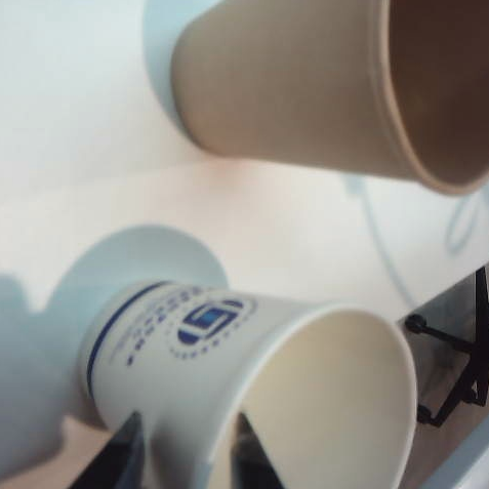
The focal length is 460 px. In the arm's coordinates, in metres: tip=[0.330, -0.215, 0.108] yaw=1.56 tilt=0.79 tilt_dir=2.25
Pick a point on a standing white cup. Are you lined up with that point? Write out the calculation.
Standing white cup: at (246, 377)
Where the gripper would land, going straight down: (188, 430)
Gap right in the picture ≈ 0.008 m
Gap up in the picture ≈ 0.012 m
Picture right, in the arm's axes = (cos(yaw), sin(yaw)) = (cos(1.56), sin(1.56)) = (0.011, 1.000)
Picture up, in the arm's axes = (-sin(yaw), cos(yaw)) = (-1.000, 0.011)
Move = gap right × picture right + gap up × picture up = 0.008 × (0.011, 1.000) + 0.012 × (-1.000, 0.011) = (-0.012, 0.008) m
Goal = tip + move = (0.330, -0.215) + (-0.012, 0.008) = (0.318, -0.207) m
Distance to move = √((-0.012)² + 0.008²) = 0.014 m
Lined up (within 0.02 m)? 0.014 < 0.02, so yes
